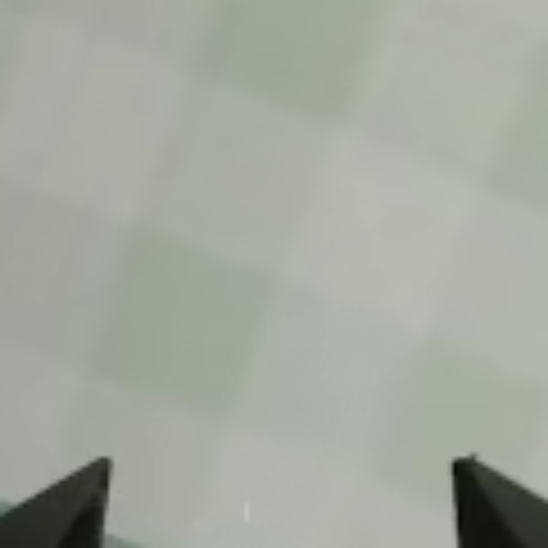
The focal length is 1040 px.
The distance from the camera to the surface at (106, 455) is 0.270m.
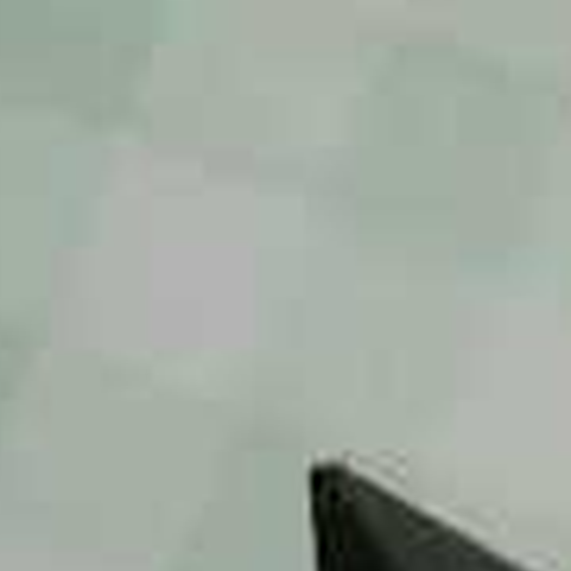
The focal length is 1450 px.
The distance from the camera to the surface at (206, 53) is 0.265m.
